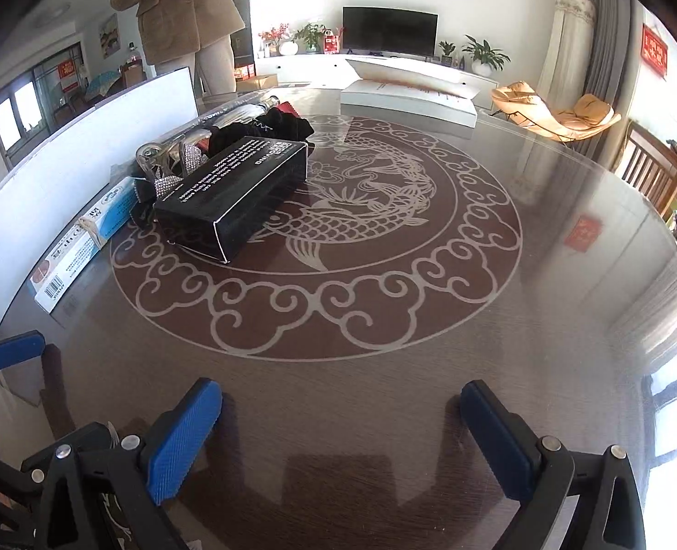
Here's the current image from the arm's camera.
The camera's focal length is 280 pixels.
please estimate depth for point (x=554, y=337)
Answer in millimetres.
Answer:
Point (x=554, y=337) sits about 134 millimetres away.
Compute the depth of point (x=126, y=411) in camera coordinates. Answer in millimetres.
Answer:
Roughly 105 millimetres.
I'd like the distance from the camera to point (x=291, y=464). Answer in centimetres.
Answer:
It's 10 centimetres away.
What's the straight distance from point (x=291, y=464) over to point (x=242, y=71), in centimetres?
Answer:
Around 347 centimetres, point to point.
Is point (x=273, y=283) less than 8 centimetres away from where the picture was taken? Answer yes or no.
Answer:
No
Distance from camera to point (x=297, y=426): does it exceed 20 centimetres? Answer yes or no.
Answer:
No
